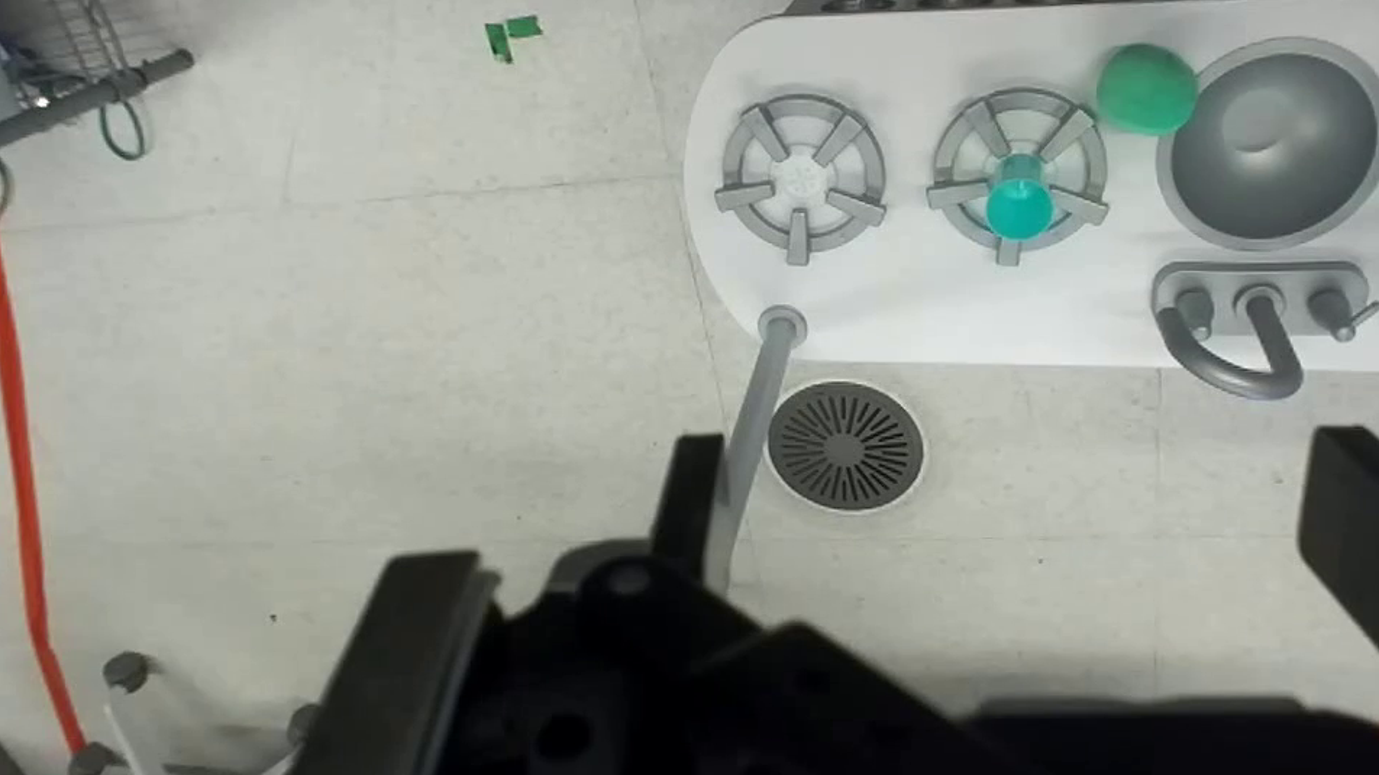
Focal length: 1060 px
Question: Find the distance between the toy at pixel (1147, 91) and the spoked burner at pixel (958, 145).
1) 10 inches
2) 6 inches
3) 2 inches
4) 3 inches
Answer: 2)

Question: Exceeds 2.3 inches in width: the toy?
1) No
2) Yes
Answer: 2)

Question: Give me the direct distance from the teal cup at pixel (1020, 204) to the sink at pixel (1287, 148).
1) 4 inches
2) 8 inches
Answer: 2)

